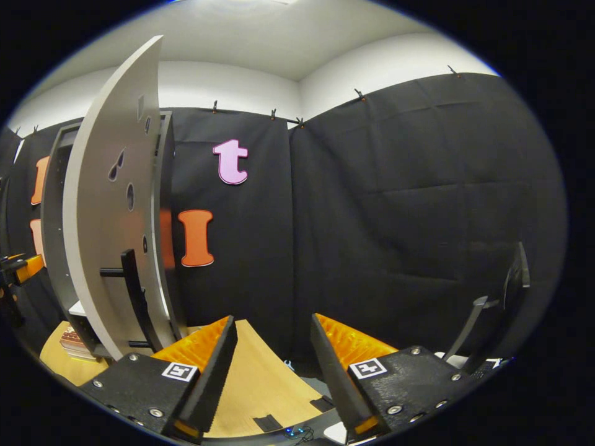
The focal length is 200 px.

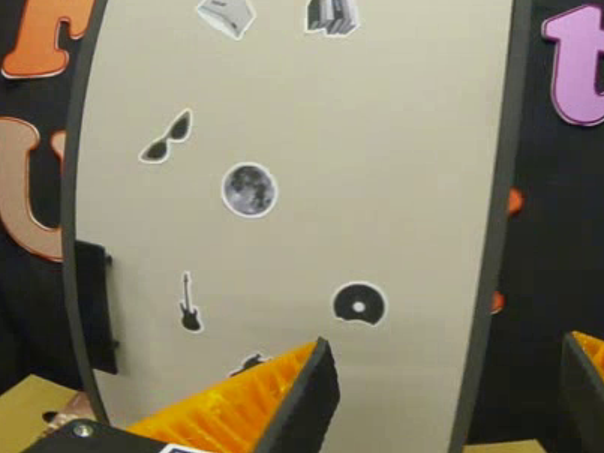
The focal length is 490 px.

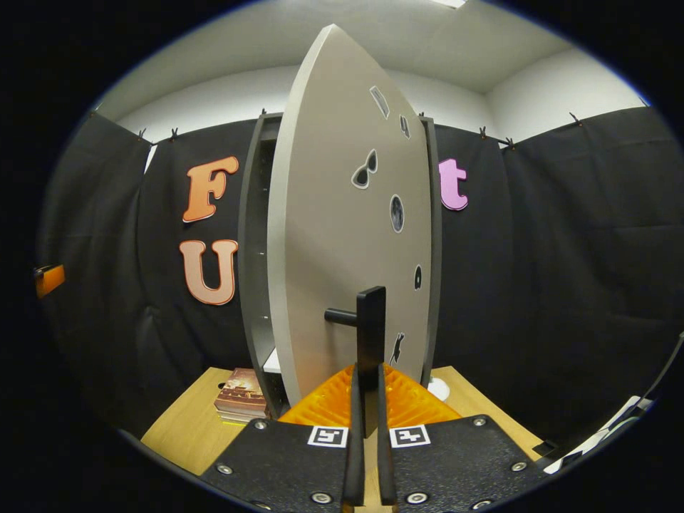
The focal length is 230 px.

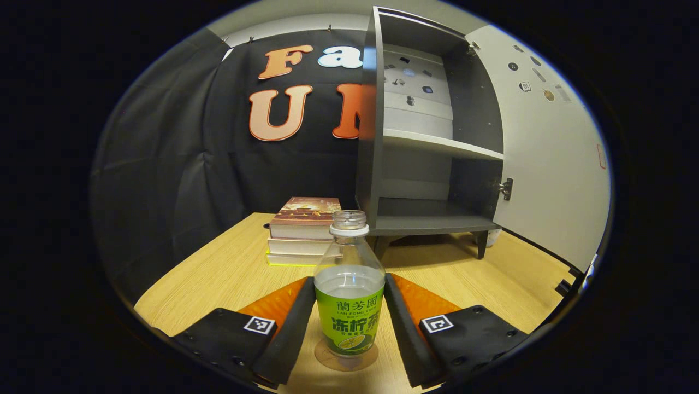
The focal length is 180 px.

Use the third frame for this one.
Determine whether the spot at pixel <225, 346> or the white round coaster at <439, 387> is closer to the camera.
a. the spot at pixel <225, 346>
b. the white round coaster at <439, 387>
b
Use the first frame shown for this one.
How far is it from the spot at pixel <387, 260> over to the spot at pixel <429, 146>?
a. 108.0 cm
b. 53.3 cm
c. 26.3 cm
b
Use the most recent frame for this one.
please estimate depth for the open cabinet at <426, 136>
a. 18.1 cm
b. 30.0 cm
b
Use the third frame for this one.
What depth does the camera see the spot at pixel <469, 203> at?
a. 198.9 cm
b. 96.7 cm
b
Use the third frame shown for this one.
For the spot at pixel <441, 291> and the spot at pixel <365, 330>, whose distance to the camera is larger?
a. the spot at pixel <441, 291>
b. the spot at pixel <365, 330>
a
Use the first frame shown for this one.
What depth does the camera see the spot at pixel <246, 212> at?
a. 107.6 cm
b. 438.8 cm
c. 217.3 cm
a
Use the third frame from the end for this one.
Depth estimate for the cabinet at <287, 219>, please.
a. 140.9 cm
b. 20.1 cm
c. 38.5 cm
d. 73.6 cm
c
